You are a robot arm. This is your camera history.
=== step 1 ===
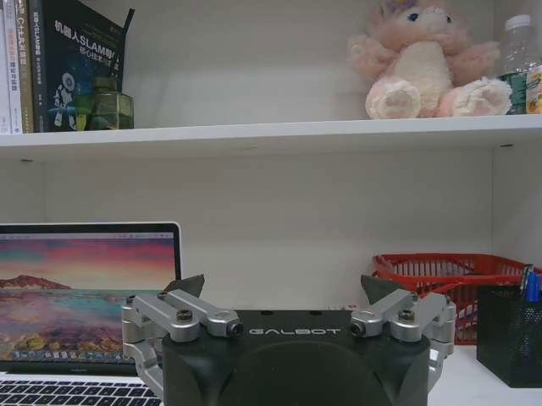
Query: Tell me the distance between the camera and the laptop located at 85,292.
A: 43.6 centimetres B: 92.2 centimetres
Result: A
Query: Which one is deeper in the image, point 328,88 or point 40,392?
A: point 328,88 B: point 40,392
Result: A
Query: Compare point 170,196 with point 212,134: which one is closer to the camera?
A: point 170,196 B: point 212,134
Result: B
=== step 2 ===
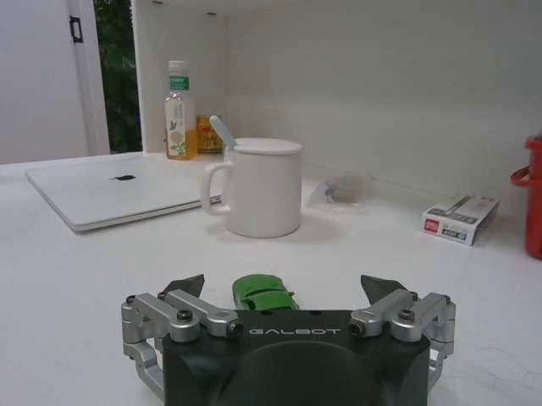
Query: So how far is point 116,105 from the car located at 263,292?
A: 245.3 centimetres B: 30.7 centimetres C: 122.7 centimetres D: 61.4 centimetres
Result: A
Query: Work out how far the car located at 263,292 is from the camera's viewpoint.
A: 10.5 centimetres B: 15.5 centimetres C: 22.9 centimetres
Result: C
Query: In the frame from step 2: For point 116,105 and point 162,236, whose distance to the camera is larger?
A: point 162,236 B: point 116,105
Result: B
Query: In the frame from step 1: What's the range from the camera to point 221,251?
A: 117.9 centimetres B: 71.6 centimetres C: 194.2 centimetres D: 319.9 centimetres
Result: B
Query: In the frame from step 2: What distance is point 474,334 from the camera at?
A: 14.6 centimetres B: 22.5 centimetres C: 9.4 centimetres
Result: B
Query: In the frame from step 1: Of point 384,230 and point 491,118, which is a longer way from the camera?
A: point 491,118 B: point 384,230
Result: B
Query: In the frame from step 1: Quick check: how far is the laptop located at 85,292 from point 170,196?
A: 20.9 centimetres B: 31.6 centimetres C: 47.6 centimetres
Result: B
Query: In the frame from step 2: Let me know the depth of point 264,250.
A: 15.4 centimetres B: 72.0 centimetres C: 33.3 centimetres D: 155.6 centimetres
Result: C
